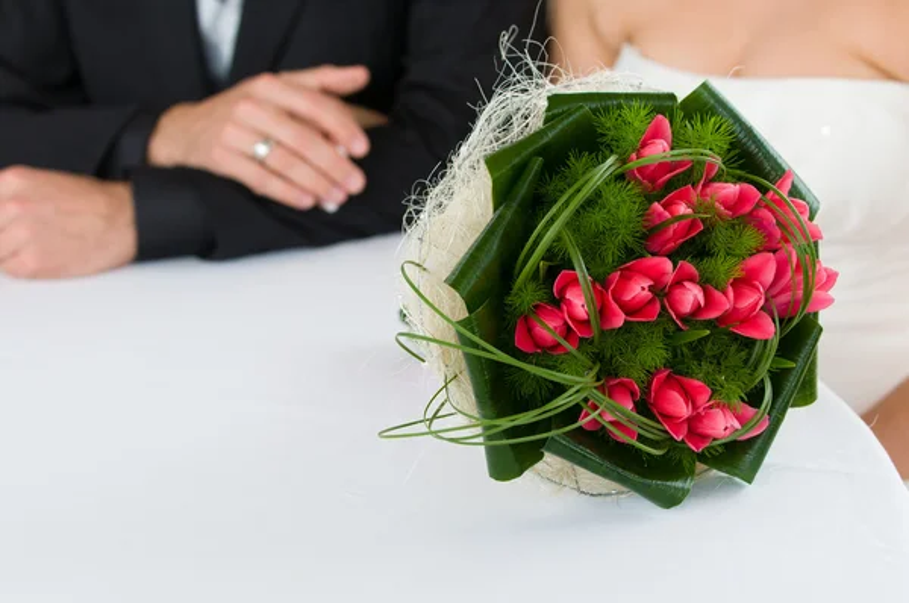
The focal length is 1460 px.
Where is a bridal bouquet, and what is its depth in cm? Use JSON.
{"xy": [618, 293], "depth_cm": 94.3}
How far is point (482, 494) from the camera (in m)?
1.069
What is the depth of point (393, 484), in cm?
108.7
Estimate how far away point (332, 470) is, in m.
1.107
